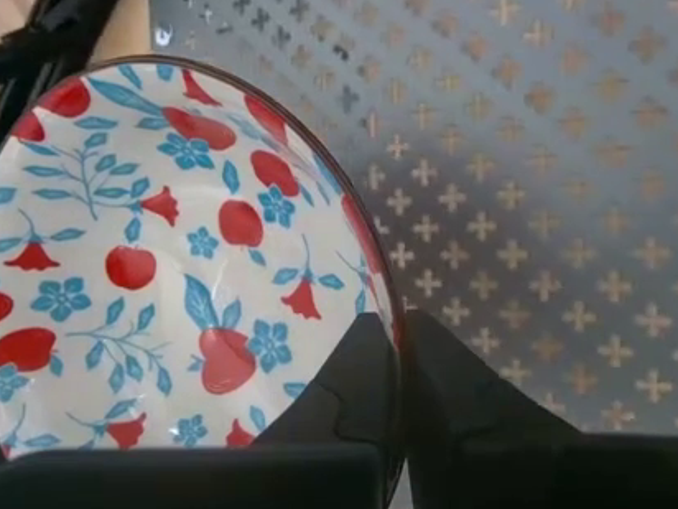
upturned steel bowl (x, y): Not in this picture
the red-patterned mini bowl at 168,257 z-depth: 15 centimeters
